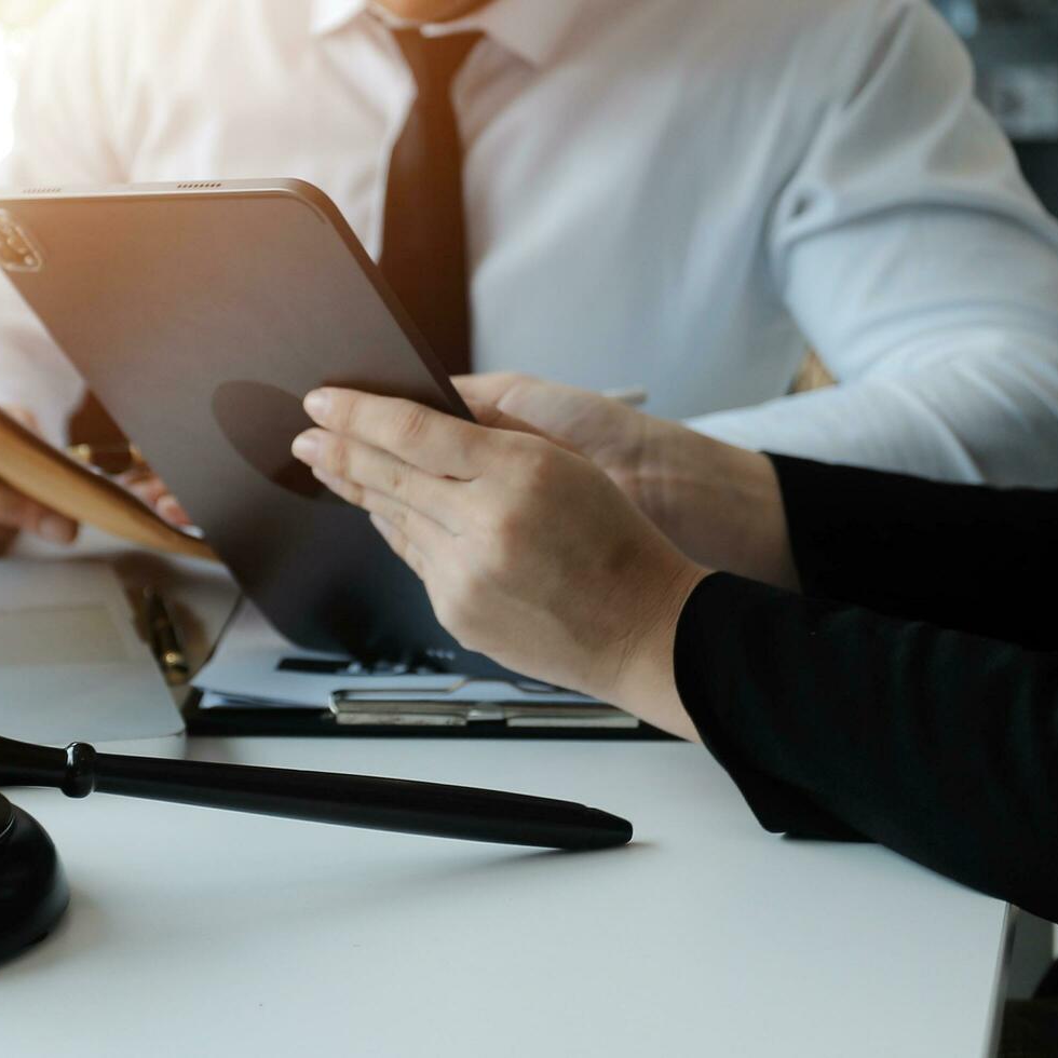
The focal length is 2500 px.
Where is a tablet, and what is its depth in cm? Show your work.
Location: (239, 381)
Edges: (104, 191), (471, 674)
Apparent size = √((471 − 104)² + (674 − 191)²) = 607 px
True size ≈ 20.2 cm
Depth = focal length × true size ÷ apparent size = 2500 × 20.2 ÷ 607 = 83.2 cm
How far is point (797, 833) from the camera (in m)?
0.737
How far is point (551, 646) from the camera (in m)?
0.769
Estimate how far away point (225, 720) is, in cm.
83.9
